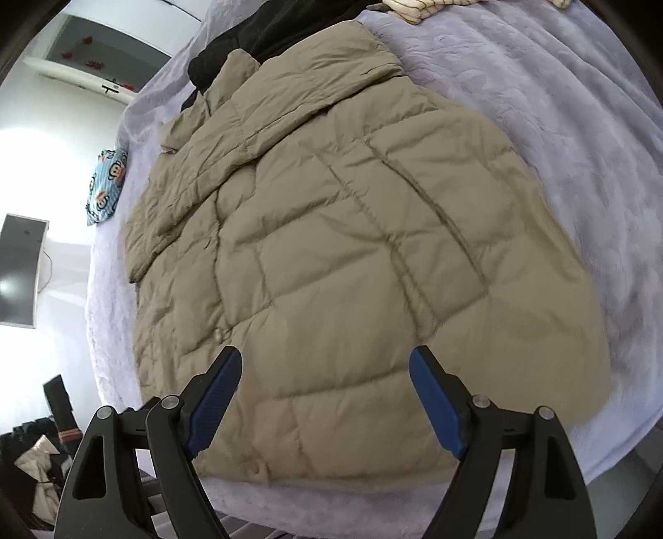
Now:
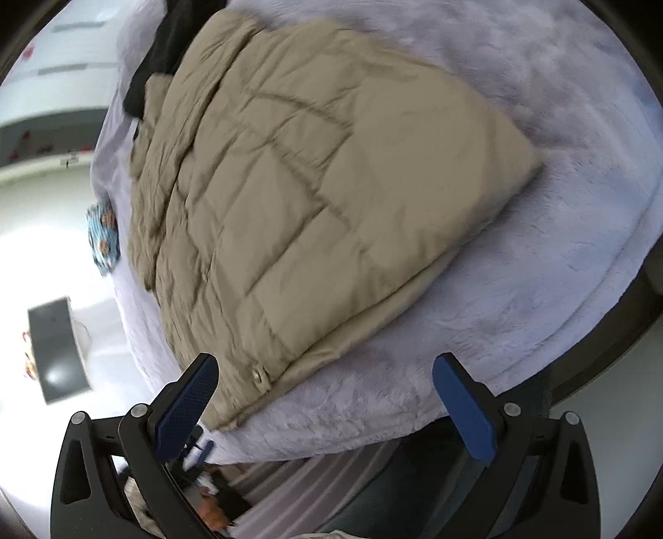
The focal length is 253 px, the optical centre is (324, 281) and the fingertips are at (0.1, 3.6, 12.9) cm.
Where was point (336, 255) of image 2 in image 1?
[415, 422]
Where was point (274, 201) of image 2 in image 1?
[369, 328]
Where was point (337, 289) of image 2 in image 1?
[403, 452]
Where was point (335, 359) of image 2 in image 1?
[362, 493]
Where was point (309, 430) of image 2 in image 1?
[286, 518]
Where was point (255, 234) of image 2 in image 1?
[323, 348]
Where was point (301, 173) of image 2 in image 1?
[415, 310]
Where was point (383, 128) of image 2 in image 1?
[521, 313]
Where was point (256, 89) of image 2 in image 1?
[382, 151]
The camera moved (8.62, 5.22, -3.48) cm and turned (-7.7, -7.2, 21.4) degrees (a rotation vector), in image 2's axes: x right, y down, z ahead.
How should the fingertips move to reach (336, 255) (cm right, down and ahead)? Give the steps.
In image 1: (415, 422)
Lens distortion: too large to triangulate
Depth ≈ 15.5 cm
Right of the camera = (x - centre x) · depth / focal length = (336 - 324) · 15.5 / 253 = 0.7 cm
Down from the camera = (y - centre y) · depth / focal length = (255 - 281) · 15.5 / 253 = -1.6 cm
Offset = (right, down, depth) - fingertips = (0.7, -1.6, 15.5) - (0.1, 3.6, 12.9) = (0.6, -5.2, 2.6) cm
Is that point where the fingertips would close? no
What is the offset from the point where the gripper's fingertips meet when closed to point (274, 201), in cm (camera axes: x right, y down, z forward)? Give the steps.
In image 1: (369, 328)
Lens distortion: small
With the camera's turn undone = (369, 328) rotated by (7.7, 7.2, -21.4) degrees = (410, 269)
Shift in x = 410 - 274 = 136 px
Pixels from centre = 410 - 324 = 86 px
Depth = (focal length · move right - pixels from centre · move ahead) / shift = (253 · 8.62 - 86 · (-3.48)) / 136 = (2180.86 - (-299.28)) / 136 = 2480.14 / 136 = 18.2 cm
Right of the camera ≈ -3.7 cm
Down from the camera ≈ -6.1 cm
Offset = (right, down, depth) - fingertips = (-3.7, -6.1, 18.2) - (0.1, 3.6, 12.9) = (-3.8, -9.7, 5.3) cm
Is that point where the fingertips would close? no
